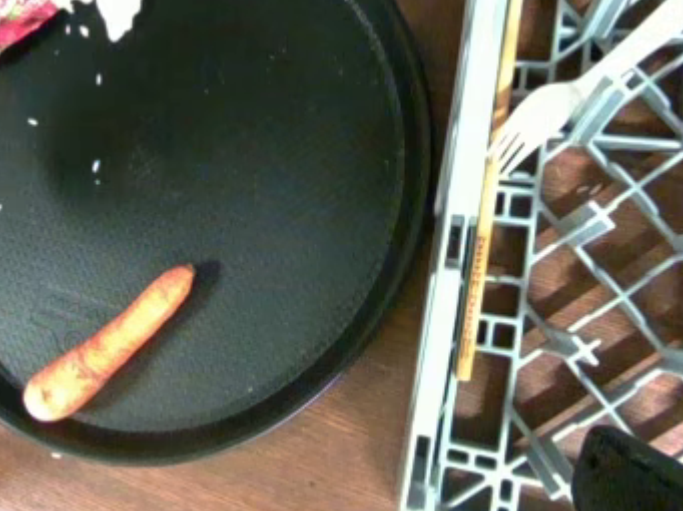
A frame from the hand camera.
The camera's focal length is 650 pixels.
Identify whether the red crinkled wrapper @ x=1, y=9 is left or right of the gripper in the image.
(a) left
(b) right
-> a
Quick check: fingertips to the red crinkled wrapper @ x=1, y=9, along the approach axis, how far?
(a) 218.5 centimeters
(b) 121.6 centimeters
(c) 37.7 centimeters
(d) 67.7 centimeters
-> c
